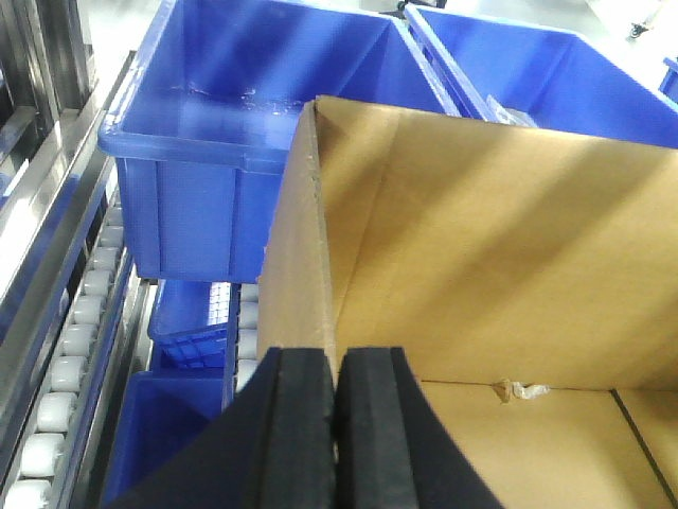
> Report the depth value at pixel (425, 223). [inches]
13.1
> distance pixel (95, 212) and pixel (507, 475)
[inches]
22.0
> i need the depth for pixel (372, 170)
[inches]
12.0
